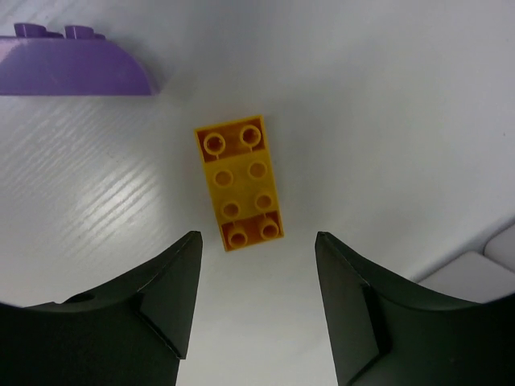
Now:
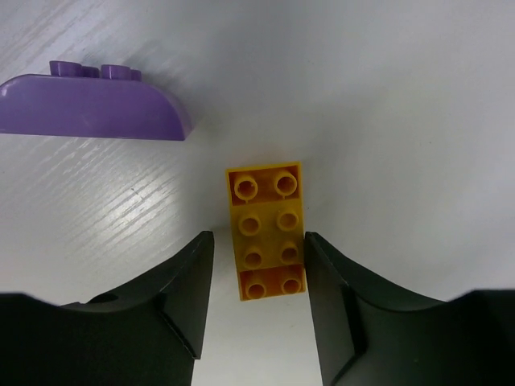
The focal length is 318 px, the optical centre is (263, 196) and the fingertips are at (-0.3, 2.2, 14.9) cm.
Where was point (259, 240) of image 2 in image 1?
[233, 191]
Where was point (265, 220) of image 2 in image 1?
[236, 172]
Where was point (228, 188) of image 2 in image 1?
[198, 146]
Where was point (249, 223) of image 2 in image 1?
[222, 177]
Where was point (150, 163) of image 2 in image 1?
[123, 128]
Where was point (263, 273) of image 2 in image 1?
[242, 223]
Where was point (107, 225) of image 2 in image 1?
[87, 190]
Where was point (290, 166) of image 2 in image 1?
[253, 120]
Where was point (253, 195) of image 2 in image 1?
[222, 150]
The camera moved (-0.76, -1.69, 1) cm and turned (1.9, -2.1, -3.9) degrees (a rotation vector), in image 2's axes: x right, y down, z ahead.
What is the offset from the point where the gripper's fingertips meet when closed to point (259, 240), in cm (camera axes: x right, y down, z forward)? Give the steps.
Match in image 1: (233, 191)
Lens distortion: small
With the camera's turn undone = (233, 191) rotated by (-1.9, 2.1, 3.9) degrees = (245, 200)
Disparity in y = 200 - 240 = -40 px
Pixels from centre = 200 - 196 = 4 px
Depth = (focal length × move down - pixels from centre × move ahead) / disparity = (318 × (-1.69) - 4 × 1) / (-40) = (-537.42 - 4) / (-40) = -541.42 / (-40) = 13.5 cm
Right of the camera = (x - centre x) × depth / focal length = (259 - 263) × 13.5 / 318 = -0.2 cm
Down from the camera = (y - centre y) × depth / focal length = (240 - 196) × 13.5 / 318 = 1.9 cm
From the fingertips = (right, down, depth) - fingertips = (-0.2, 1.9, 13.5) - (-0.3, 2.2, 14.9) = (0.1, -0.3, -1.4) cm
If I closed now, would that point be between the fingertips? maybe
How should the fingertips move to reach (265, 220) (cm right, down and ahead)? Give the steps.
Match in image 1: (236, 172)
Lens distortion: small
With the camera's turn undone = (236, 172) rotated by (-1.9, 2.1, 3.9) degrees = (249, 181)
Disparity in y = 181 - 220 = -39 px
Pixels from centre = 181 - 196 = -15 px
Depth = (focal length × move down - pixels from centre × move ahead) / disparity = (318 × (-1.69) - (-15) × 1) / (-39) = (-537.42 - (-15)) / (-39) = -522.42 / (-39) = 13.4 cm
Right of the camera = (x - centre x) × depth / focal length = (265 - 263) × 13.4 / 318 = 0.1 cm
Down from the camera = (y - centre y) × depth / focal length = (220 - 196) × 13.4 / 318 = 1.0 cm
From the fingertips = (right, down, depth) - fingertips = (0.1, 1.0, 13.4) - (-0.3, 2.2, 14.9) = (0.4, -1.2, -1.5) cm
If I closed now, would that point be between the fingertips? no
